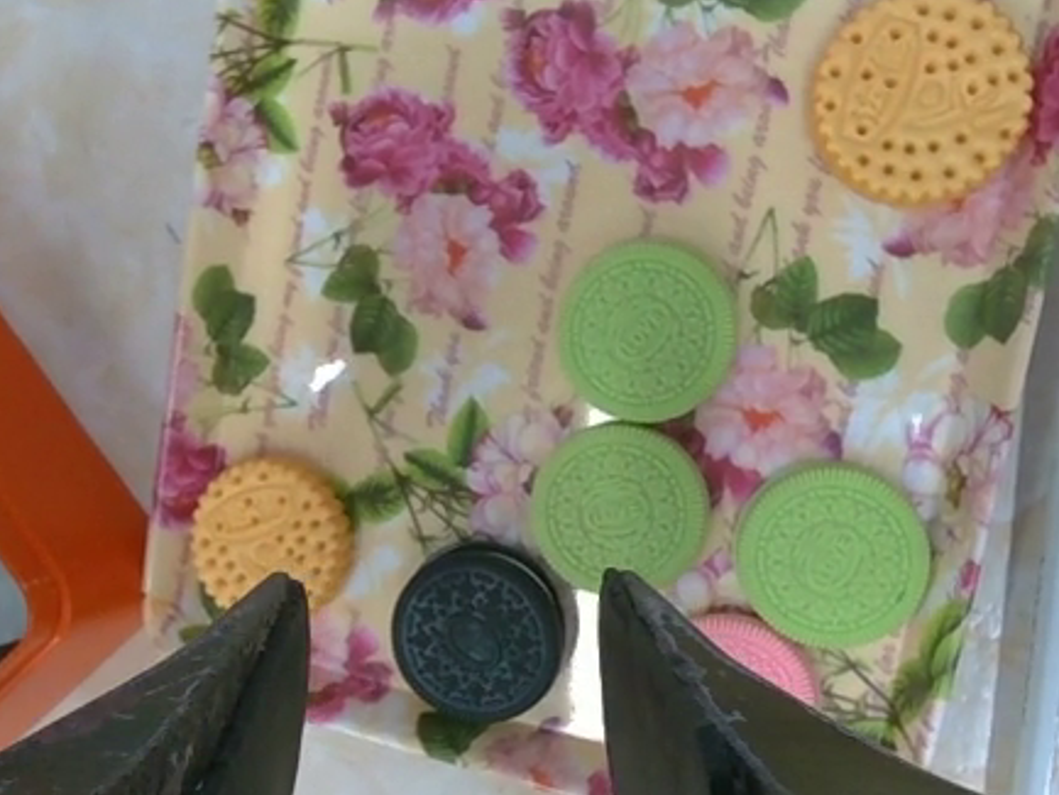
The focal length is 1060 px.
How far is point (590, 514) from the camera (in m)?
0.271
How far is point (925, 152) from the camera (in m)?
0.240
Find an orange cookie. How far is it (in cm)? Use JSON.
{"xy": [267, 532], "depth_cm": 29.4}
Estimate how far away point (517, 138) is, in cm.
27.5
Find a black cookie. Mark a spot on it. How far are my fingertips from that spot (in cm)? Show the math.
Where the fingertips would meet: at (454, 596), depth ≈ 14.9 cm
Black cookie: at (478, 629), depth ≈ 27.7 cm
Ahead = object depth - fingertip depth = 27.7 - 14.9 = 12.8 cm
Right of the fingertips ≈ 0.3 cm
Down from the fingertips ≈ 2.7 cm
Total distance = √(ahead² + right² + down²) = √(12.8² + 0.3² + 2.7²) = 13.1 cm
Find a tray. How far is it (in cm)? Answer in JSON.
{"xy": [424, 221], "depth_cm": 28.5}
